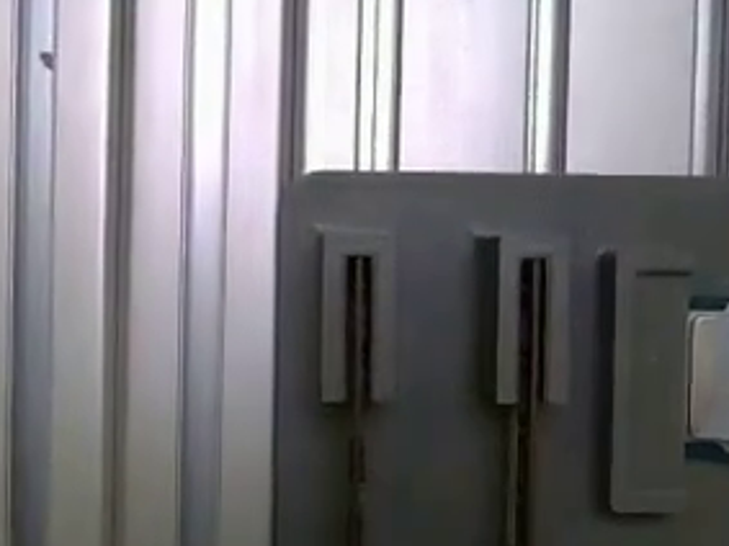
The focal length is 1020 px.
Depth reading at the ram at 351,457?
22.7 centimetres
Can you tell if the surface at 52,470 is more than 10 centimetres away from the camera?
Yes
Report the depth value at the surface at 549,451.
23.1 centimetres
